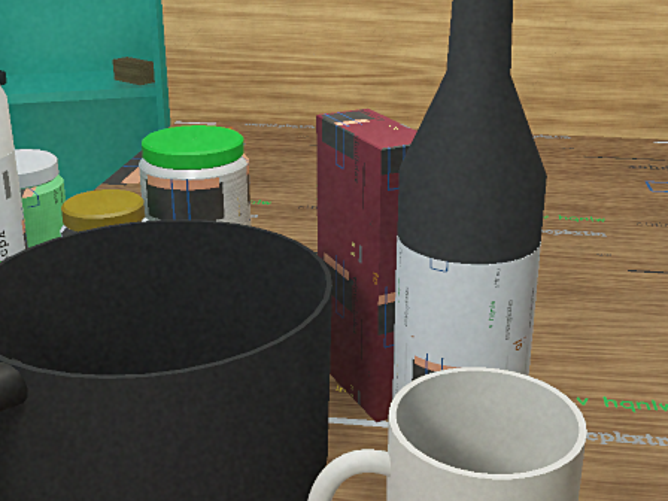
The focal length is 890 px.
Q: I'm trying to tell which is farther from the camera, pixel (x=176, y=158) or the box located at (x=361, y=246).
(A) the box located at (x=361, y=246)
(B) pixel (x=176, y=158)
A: B
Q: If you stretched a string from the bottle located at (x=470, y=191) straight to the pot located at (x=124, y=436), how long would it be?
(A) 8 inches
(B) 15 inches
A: A
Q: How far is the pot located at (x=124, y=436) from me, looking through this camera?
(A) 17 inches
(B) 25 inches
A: A
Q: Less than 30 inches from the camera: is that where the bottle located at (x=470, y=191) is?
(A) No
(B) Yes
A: B
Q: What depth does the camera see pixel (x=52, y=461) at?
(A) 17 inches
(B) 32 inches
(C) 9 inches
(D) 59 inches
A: A
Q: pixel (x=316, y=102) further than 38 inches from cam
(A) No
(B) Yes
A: B
